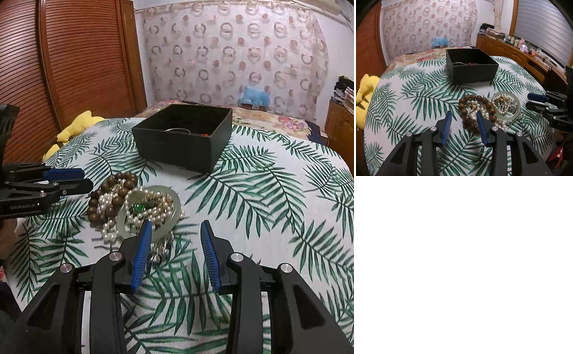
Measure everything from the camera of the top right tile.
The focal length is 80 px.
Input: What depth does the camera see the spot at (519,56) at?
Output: 102.7cm
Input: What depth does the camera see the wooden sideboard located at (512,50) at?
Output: 112.3cm
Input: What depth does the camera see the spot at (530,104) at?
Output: 12.6cm
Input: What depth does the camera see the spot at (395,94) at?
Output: 17.2cm
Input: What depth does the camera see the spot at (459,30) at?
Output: 161.9cm
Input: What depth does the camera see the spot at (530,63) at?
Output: 93.2cm
